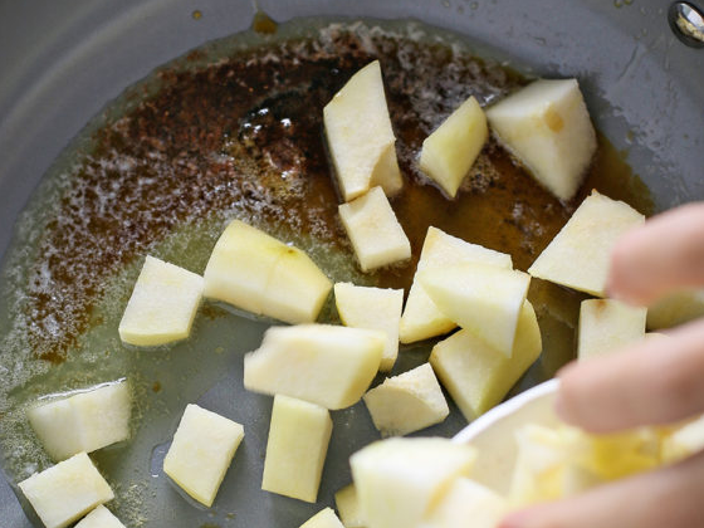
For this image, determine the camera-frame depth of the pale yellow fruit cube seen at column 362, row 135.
I'd say 37.5 centimeters.
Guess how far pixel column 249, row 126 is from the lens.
Depth: 39.1 centimeters.
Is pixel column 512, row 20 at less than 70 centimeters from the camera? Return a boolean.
True
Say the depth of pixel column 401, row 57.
It's about 39.6 centimeters away.
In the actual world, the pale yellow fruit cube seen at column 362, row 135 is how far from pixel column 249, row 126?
Straight line: 3.5 centimeters.
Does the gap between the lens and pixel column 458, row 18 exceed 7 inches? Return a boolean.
True
